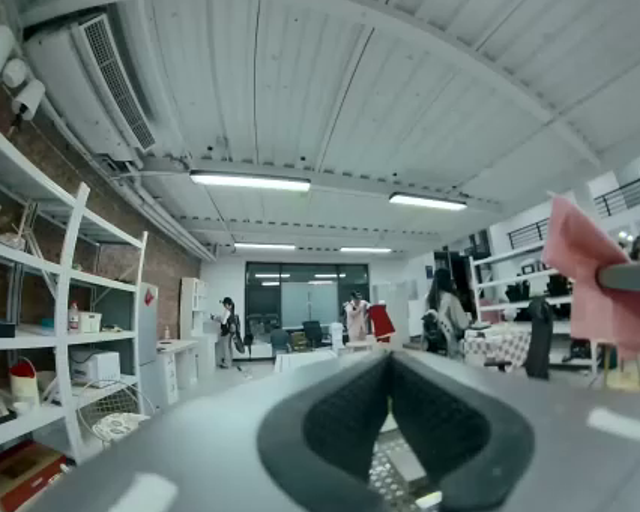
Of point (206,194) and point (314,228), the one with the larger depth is point (314,228).
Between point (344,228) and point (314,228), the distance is 0.6 m.
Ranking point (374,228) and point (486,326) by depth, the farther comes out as point (374,228).
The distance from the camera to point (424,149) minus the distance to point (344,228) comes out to -2.6 m.
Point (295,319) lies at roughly 5.6 m from the camera.
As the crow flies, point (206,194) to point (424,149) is 3.1 m.
